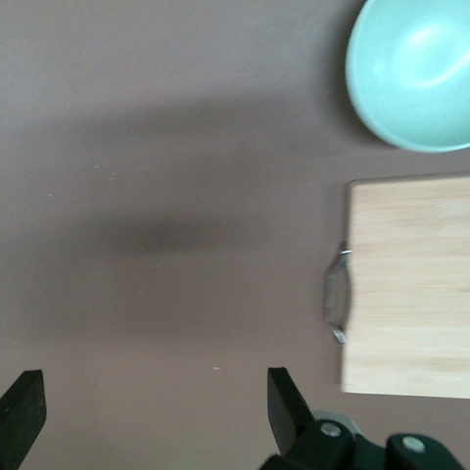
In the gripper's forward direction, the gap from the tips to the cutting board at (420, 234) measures 7 in.
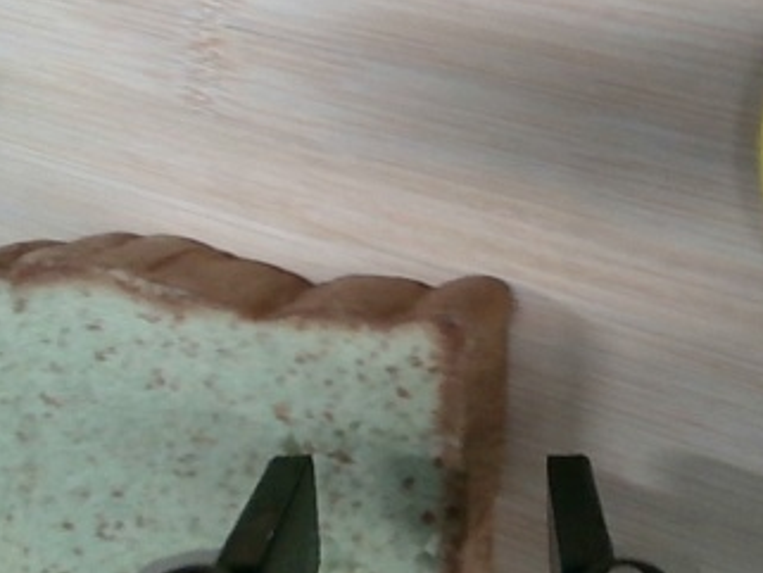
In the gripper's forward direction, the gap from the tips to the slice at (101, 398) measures 1 in.
